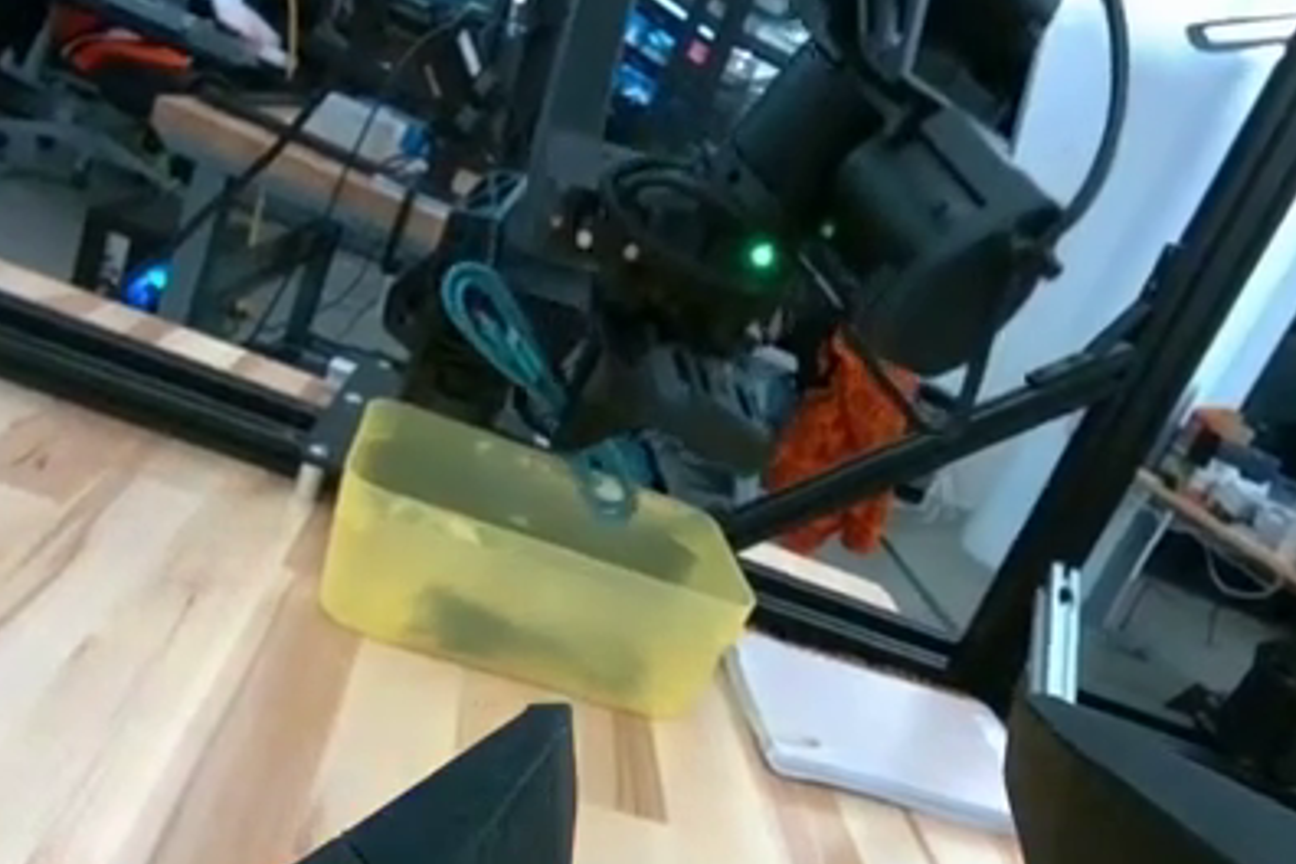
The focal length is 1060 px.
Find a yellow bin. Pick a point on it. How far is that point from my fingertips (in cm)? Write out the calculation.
Where the fingertips would meet: pixel (793, 749), depth ≈ 11.0 cm
Yellow bin: pixel (482, 574), depth ≈ 43.3 cm
Forward = object depth − fingertip depth = 43.3 − 11.0 = 32.3 cm
Right of the fingertips ≈ -9.6 cm
Down from the fingertips ≈ -1.5 cm
Distance = √(forward² + right² + down²) = √(32.3² + (-9.6)² + (-1.5)²) = 33.7 cm
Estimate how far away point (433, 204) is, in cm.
163.7
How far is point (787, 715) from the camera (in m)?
0.52
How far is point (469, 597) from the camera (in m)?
0.44
